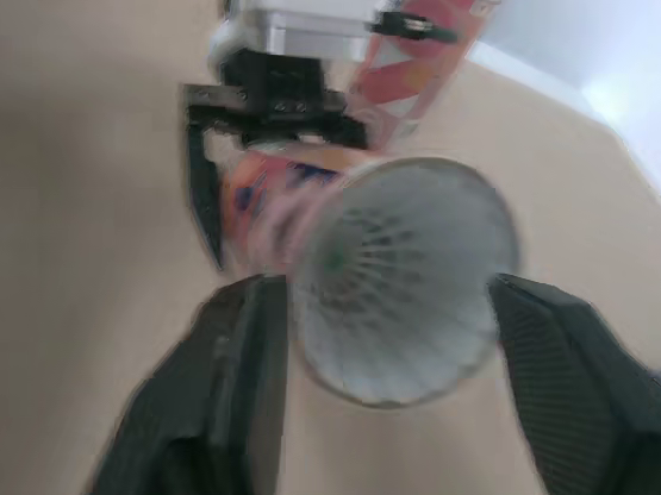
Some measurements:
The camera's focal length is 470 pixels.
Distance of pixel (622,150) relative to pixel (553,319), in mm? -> Approximately 730 millimeters
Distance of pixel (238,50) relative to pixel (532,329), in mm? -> Approximately 186 millimeters
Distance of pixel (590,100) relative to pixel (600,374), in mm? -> Approximately 844 millimeters
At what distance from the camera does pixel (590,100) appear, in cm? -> Approximately 75.9 centimeters
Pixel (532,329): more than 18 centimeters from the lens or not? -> Nope
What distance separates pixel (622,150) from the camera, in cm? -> Approximately 66.7 centimeters
